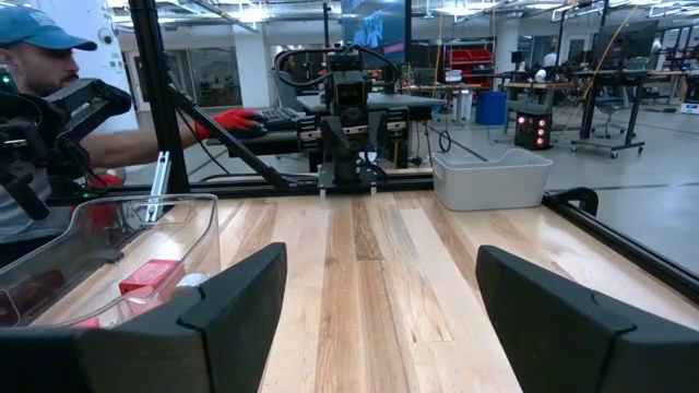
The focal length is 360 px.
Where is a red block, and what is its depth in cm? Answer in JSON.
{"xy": [151, 273], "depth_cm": 41.0}
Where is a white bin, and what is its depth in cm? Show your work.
Pixel: (504, 183)
Edges: (435, 182), (547, 176)
Size in pixels = sqrt((547 - 435)^2 + (182 - 176)^2) = 112 px
Actual size: about 19.7 cm
Distance = focal length * actual size / size in pixels = 360 * 19.7 / 112 = 63.3 cm
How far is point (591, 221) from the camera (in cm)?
54.9
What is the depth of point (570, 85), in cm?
432.8
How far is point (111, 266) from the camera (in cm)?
49.9
